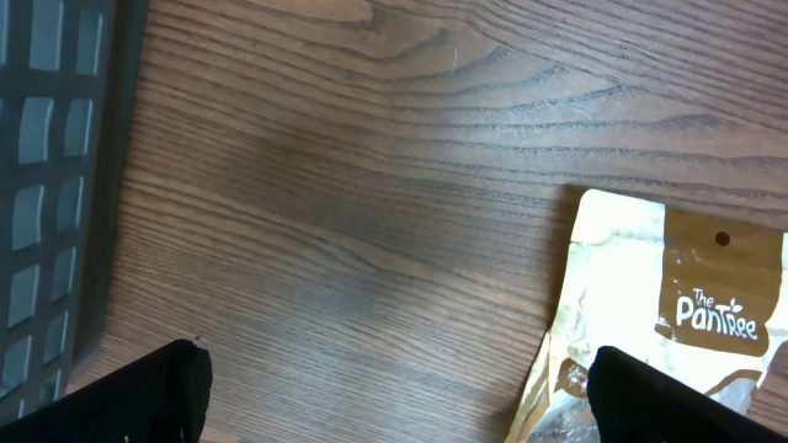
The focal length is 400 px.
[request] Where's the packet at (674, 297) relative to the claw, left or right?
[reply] Right
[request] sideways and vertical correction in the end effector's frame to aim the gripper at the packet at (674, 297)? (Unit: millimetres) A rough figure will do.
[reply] 139 mm right; 48 mm down
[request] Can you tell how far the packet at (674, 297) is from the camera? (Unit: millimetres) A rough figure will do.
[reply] 197 mm
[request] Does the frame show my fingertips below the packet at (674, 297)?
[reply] Yes
